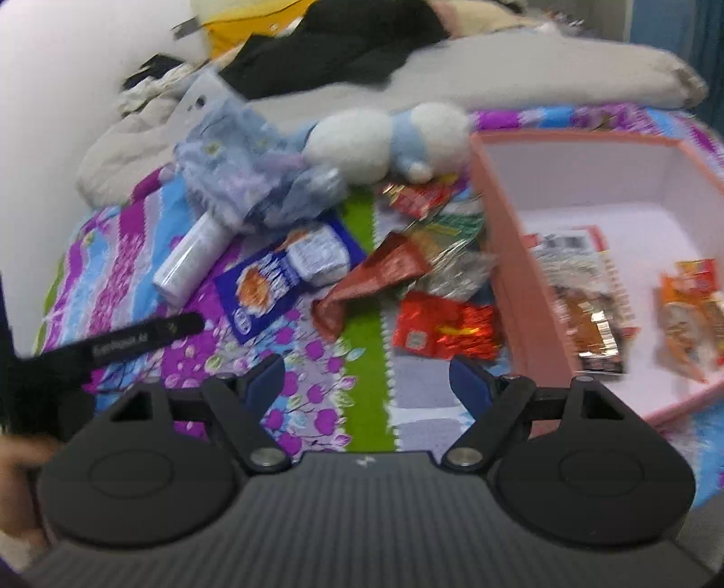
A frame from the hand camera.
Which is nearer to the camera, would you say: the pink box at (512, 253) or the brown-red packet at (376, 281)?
the pink box
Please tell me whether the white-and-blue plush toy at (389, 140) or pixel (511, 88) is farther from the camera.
pixel (511, 88)
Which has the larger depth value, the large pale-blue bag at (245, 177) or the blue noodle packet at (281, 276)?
the large pale-blue bag
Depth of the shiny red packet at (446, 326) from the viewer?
30 centimetres
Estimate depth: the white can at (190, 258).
39 centimetres
